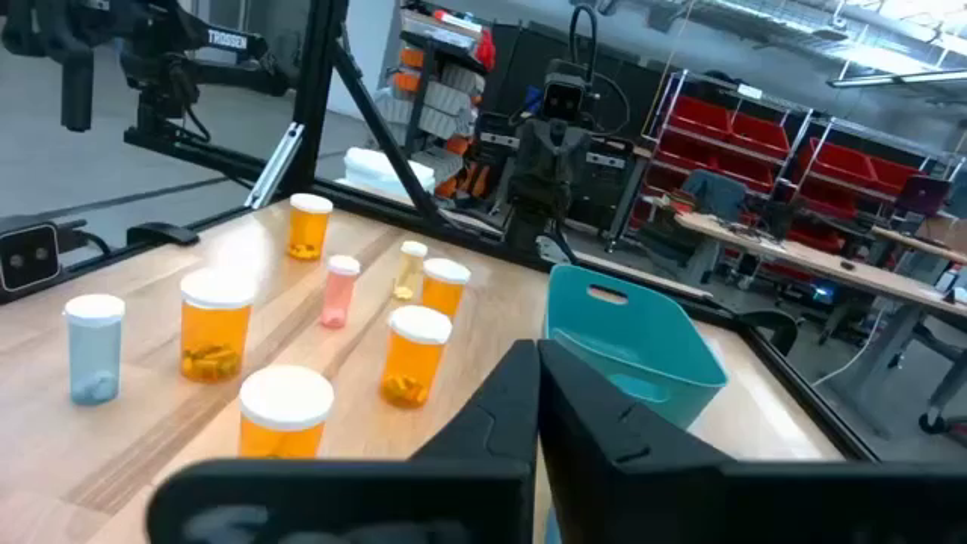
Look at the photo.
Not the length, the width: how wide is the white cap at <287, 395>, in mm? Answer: 44 millimeters
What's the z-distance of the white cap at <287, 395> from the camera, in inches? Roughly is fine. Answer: 10 inches
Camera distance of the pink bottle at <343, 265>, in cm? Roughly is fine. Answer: 42 centimeters
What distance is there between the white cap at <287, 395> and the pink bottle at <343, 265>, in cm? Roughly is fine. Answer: 19 centimeters
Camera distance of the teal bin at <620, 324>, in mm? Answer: 552 millimeters
